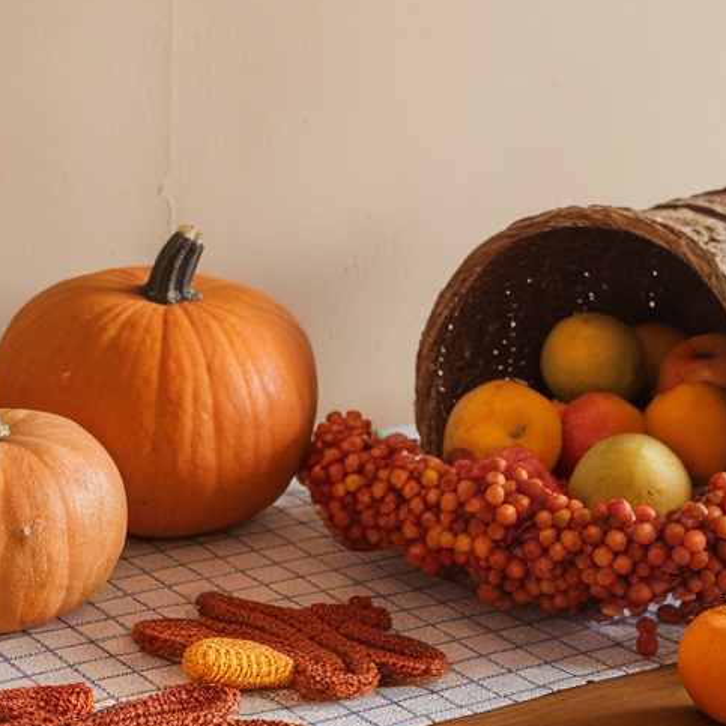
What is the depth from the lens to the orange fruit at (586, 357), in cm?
131.2
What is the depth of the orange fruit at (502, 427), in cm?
123.5
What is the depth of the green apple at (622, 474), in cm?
114.2
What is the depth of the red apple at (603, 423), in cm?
124.1
